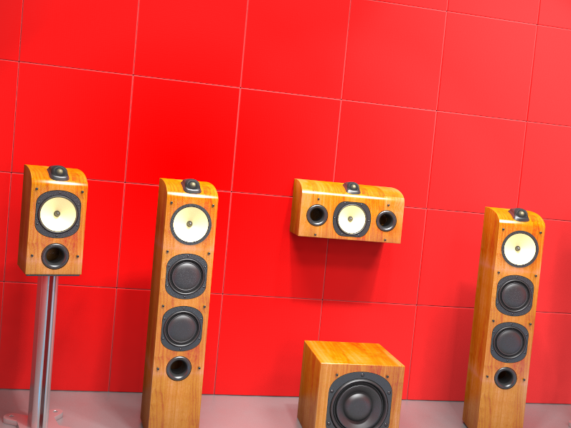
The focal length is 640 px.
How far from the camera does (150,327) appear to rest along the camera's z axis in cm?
262

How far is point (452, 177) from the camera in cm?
325

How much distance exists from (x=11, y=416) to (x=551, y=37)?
10.2 feet

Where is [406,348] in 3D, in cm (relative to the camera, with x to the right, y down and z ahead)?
(62, 69, 327)

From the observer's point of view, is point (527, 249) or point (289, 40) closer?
point (527, 249)

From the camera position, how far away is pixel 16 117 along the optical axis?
2.89 metres

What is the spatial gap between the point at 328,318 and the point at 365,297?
0.22m

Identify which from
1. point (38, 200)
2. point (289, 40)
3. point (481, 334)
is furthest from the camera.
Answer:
point (289, 40)

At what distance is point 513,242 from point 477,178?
1.90 ft

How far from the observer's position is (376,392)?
261 cm

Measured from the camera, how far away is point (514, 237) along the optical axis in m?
2.77

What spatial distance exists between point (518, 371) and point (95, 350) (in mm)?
1944

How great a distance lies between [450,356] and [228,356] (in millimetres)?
1160

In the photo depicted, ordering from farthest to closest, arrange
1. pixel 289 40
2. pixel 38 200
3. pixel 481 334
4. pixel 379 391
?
1. pixel 289 40
2. pixel 481 334
3. pixel 379 391
4. pixel 38 200

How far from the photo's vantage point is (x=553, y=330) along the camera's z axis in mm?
3408

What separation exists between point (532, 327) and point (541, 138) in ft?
3.53

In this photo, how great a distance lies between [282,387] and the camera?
3179 millimetres

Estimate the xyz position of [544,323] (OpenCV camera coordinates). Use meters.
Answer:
(1.39, 0.59, 3.40)

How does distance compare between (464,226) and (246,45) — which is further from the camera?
(464,226)

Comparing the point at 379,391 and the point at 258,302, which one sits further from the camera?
the point at 258,302

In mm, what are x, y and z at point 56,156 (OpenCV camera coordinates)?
(-1048, -263, 2928)

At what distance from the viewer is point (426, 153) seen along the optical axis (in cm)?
322

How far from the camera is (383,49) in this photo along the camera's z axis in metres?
3.15
